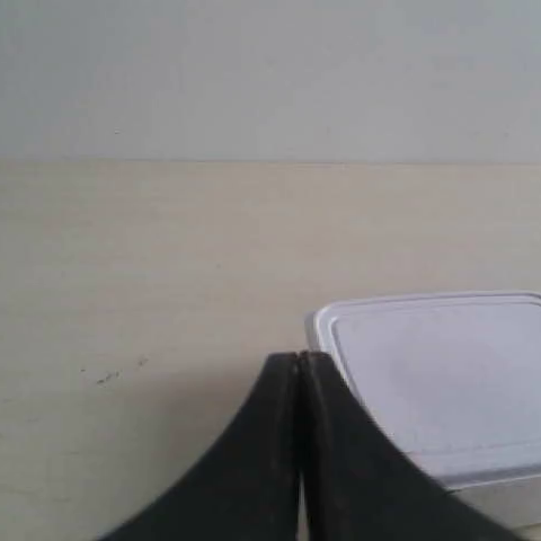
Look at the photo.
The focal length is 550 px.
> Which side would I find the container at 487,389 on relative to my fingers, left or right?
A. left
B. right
B.
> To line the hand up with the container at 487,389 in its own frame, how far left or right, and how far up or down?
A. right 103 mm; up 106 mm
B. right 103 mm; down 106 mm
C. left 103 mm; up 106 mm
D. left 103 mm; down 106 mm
B.
